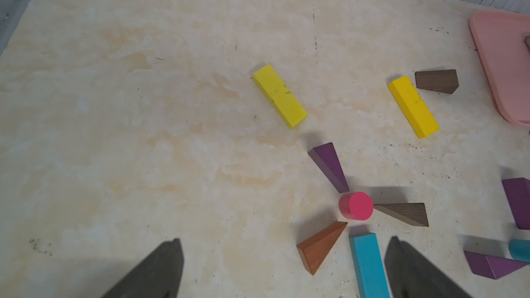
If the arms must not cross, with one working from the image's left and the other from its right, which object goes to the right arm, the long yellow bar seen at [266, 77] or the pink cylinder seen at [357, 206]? The pink cylinder.
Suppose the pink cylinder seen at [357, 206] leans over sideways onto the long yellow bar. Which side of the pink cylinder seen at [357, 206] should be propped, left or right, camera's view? Left.
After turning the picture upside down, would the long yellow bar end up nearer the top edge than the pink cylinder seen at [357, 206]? No.
